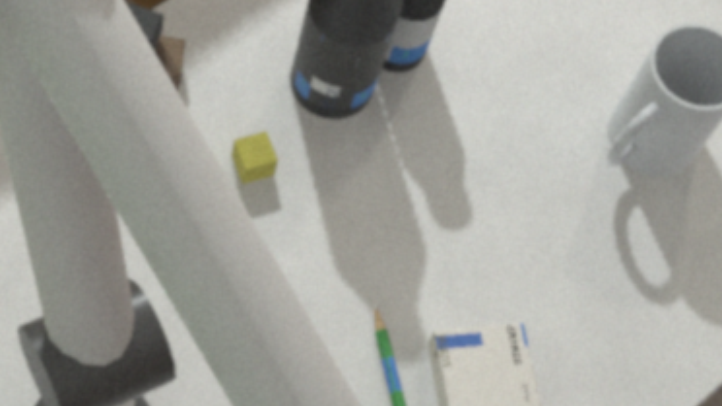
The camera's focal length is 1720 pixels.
(1) How far into the scene is the mug at (662, 117), counting from the camera?
Solution: about 1.27 meters
(2) How far into the scene is the surface at (311, 399), counting from the camera?
Solution: about 0.78 meters
(3) How far into the scene is the block at (255, 158), counting from the camera?
Solution: about 1.27 meters
(4) How far into the scene is the surface at (379, 28), counting from the camera?
Solution: about 1.21 meters
(5) How far into the scene is the bottle at (346, 30), counting from the camera?
Solution: about 1.21 meters
